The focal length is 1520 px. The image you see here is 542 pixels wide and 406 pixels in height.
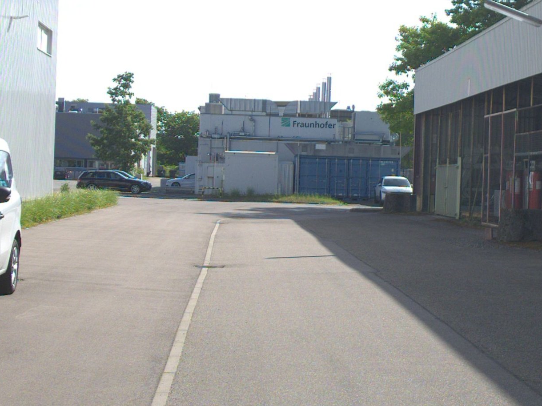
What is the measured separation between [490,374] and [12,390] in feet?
11.8

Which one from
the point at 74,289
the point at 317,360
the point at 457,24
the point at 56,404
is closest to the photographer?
the point at 56,404

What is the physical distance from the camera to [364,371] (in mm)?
11703

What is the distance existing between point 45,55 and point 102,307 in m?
37.7

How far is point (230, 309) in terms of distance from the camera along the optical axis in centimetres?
1696

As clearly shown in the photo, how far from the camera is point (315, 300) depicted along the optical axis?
18.1 m

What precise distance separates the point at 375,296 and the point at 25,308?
4.57 metres

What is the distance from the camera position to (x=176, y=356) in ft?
41.1

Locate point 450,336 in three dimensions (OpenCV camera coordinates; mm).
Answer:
(1642, 1217, 13965)

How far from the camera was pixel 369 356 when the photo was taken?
12697 millimetres

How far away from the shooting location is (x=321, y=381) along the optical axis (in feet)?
36.5

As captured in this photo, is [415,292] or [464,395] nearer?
[464,395]

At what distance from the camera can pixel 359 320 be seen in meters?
15.5

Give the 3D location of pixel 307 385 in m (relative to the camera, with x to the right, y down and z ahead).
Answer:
(0.27, 1.31, 11.01)

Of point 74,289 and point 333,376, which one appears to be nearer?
point 333,376

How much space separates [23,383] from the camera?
10640 mm

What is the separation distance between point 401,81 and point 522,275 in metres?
49.2

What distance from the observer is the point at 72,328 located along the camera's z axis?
1416cm

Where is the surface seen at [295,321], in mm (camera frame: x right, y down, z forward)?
(246, 1195, 15437)

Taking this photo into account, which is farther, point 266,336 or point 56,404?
point 266,336

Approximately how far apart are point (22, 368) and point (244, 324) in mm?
4379

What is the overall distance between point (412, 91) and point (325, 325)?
185ft

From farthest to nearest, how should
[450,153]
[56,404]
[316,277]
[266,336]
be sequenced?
1. [450,153]
2. [316,277]
3. [266,336]
4. [56,404]
